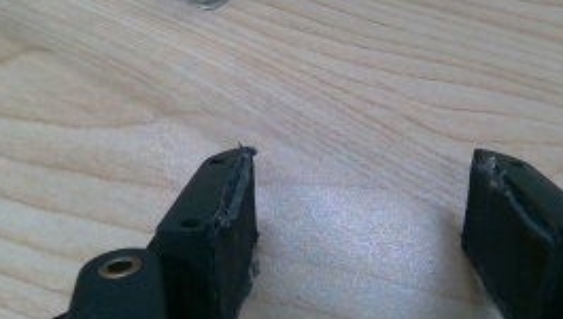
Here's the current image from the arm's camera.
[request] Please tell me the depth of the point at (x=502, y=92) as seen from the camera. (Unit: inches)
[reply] 4.9 inches
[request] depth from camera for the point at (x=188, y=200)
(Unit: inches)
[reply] 3.0 inches
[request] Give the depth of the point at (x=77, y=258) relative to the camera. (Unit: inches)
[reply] 4.3 inches
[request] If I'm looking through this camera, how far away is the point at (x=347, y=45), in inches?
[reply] 5.4 inches
